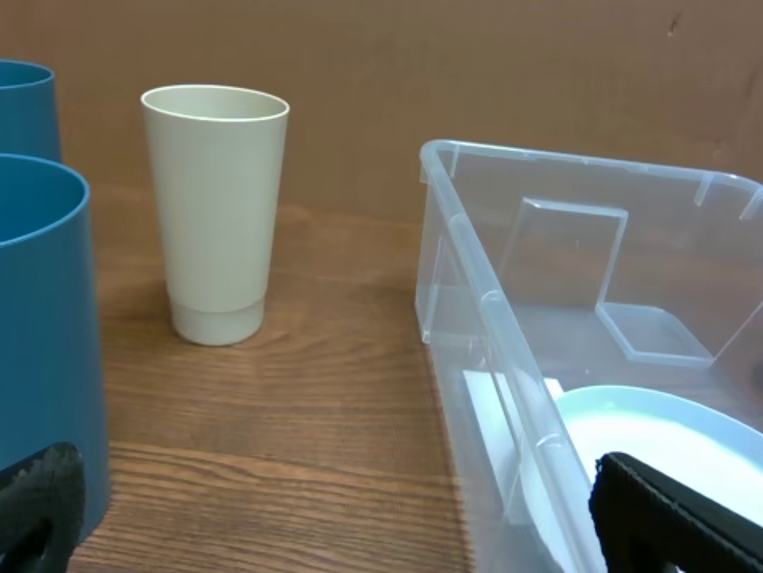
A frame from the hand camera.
| the container @ 619,274 offset from fingertips along pointing direction | 0.34 metres |
| the container @ 619,274 lateral offset from jaws | 0.24 metres right |
